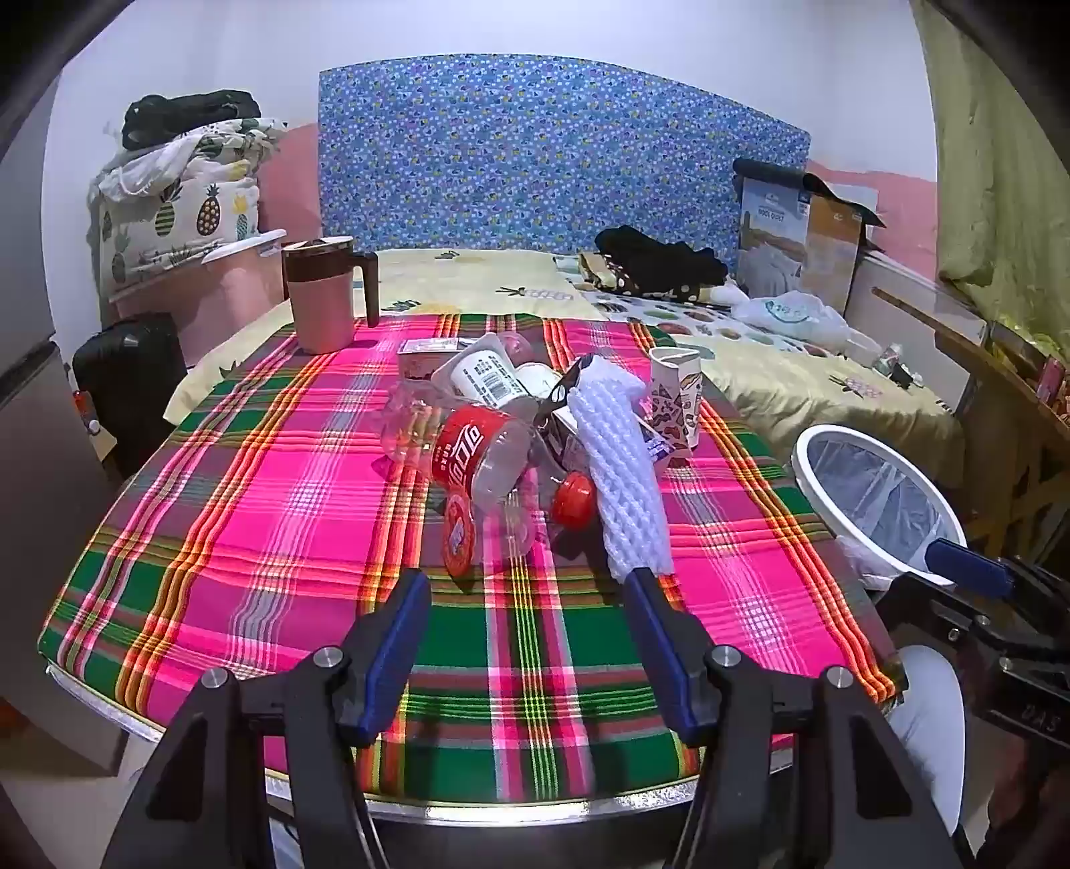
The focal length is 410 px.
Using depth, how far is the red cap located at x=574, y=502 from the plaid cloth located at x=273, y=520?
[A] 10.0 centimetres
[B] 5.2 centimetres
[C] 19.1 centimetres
C
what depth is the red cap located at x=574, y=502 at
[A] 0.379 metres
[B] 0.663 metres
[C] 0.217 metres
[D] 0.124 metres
C
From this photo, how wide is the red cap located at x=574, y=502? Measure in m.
0.023 metres
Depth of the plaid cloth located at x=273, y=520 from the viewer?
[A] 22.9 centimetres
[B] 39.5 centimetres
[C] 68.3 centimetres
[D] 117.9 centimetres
A
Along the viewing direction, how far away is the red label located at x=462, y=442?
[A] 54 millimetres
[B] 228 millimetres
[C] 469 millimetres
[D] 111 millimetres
B
